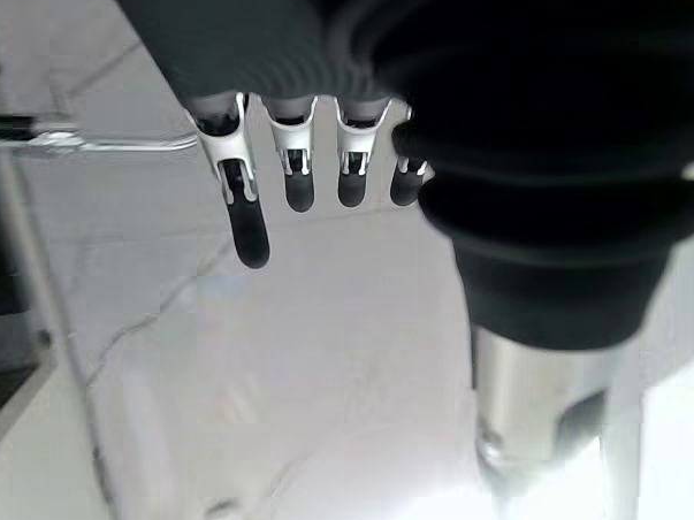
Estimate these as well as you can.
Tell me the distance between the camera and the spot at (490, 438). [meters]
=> 0.077 m.
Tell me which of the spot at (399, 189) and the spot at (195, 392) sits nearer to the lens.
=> The spot at (399, 189).
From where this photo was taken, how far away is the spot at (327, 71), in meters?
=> 0.072 m.
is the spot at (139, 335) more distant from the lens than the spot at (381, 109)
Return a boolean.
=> True
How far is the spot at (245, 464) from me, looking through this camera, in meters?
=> 0.705 m.
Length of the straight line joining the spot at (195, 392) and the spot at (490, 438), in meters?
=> 0.691 m.
